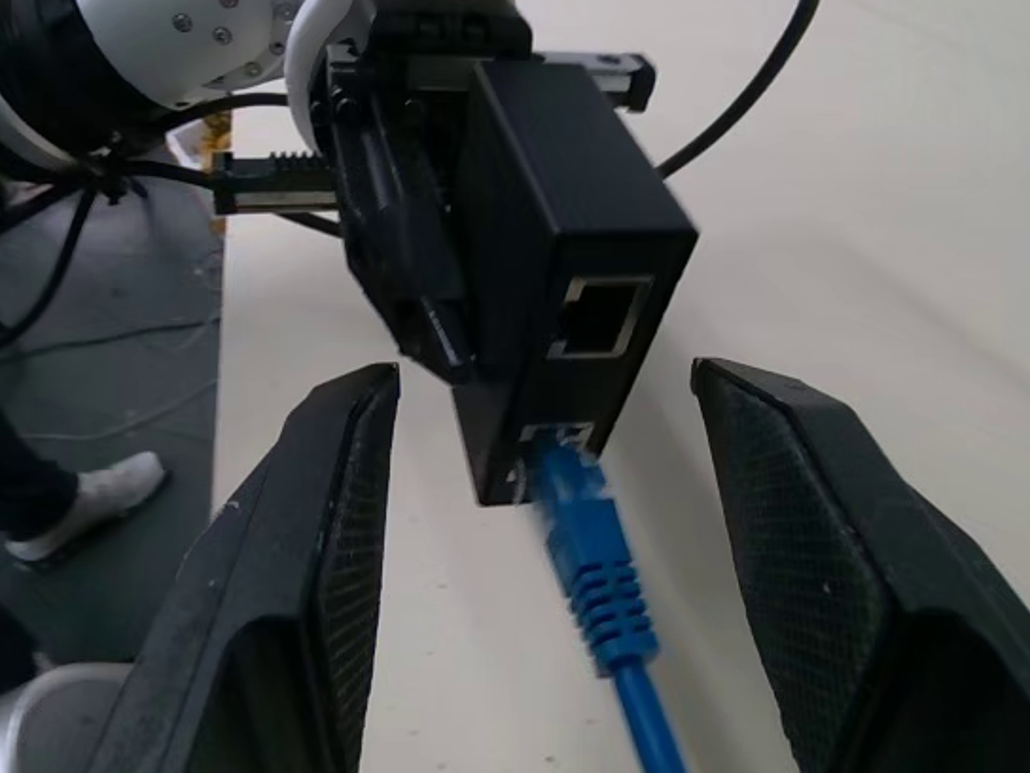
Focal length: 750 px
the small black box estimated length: 0.058 metres
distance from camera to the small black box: 0.088 metres
